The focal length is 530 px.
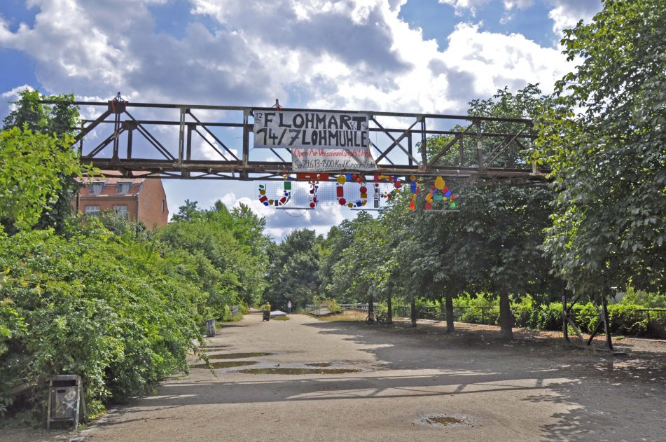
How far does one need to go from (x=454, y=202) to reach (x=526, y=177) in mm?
2992

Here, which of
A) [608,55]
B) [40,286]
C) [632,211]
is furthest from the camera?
[608,55]

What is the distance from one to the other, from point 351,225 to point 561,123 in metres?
41.2

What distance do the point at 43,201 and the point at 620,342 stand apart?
1940 centimetres

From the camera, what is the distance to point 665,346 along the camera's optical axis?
17918mm

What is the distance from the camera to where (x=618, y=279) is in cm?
1209

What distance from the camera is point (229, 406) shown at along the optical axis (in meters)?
9.43

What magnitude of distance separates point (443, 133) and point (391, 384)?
273 inches

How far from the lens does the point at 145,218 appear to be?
56.0 m

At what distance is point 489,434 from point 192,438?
13.4ft

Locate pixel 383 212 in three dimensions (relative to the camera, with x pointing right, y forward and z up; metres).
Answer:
(3.10, 32.45, 0.52)

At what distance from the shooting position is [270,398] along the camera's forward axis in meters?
10.1

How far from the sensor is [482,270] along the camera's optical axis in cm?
1889

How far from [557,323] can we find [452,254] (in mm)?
8306

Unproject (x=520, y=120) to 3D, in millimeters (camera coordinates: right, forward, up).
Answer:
(5313, 14905, 2854)

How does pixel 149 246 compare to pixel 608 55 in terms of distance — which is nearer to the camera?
pixel 608 55

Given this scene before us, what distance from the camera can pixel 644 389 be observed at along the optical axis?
1049cm

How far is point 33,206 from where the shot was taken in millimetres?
6199

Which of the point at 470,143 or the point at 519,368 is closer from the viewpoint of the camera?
the point at 519,368

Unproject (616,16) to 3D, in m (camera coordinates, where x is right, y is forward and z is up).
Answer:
(6.28, 11.60, 4.53)

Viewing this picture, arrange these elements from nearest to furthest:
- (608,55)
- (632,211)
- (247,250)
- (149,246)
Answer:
1. (632,211)
2. (608,55)
3. (149,246)
4. (247,250)

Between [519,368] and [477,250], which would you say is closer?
[519,368]

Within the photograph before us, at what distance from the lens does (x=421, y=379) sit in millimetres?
12315
